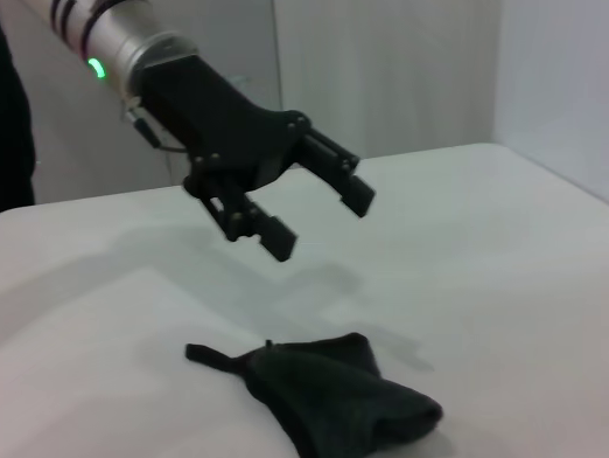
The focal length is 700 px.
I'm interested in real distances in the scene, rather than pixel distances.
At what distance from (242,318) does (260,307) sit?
0.060ft

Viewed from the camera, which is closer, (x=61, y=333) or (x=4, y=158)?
(x=61, y=333)

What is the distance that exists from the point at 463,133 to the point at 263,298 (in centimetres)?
73.2

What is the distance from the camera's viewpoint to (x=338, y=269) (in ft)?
1.94

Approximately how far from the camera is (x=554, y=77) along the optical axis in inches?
28.54

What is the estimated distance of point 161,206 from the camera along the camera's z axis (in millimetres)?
719

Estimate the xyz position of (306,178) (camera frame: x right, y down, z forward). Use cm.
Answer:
(0.2, -5.5, 76.7)

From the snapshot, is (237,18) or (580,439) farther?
(237,18)

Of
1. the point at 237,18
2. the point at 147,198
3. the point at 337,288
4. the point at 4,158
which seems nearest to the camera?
the point at 337,288

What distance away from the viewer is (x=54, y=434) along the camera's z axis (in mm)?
426

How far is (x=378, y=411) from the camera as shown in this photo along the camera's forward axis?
0.39m

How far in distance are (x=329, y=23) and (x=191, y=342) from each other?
4.077ft

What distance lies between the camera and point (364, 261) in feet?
1.97

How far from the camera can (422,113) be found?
1.30 metres

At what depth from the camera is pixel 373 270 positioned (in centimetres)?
58.6

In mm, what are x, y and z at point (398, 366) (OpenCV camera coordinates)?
(63, 91, 471)

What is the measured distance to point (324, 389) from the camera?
1.368 feet

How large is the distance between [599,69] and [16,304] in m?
0.55

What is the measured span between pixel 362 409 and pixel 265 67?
66.98 inches

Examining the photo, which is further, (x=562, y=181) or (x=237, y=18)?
(x=237, y=18)

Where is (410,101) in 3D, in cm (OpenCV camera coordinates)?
(20.0, -24.2, 133.4)

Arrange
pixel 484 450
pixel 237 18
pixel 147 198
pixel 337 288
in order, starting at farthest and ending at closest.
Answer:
pixel 237 18
pixel 147 198
pixel 337 288
pixel 484 450

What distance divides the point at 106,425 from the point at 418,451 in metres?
0.19
